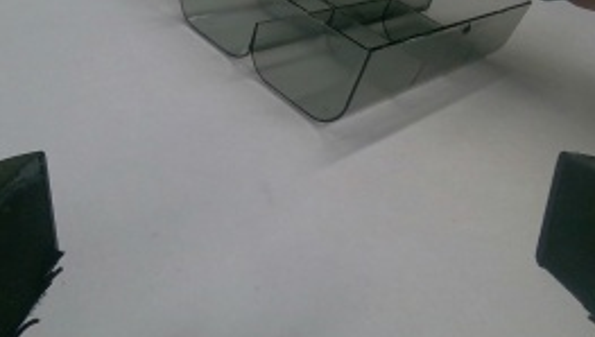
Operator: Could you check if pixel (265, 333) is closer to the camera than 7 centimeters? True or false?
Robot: false
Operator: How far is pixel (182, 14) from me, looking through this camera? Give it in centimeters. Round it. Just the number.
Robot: 28
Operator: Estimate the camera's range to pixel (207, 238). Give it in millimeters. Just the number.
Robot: 165
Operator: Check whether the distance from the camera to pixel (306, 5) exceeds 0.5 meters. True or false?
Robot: false
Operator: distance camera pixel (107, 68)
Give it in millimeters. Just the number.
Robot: 219
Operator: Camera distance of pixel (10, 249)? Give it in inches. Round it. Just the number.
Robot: 3
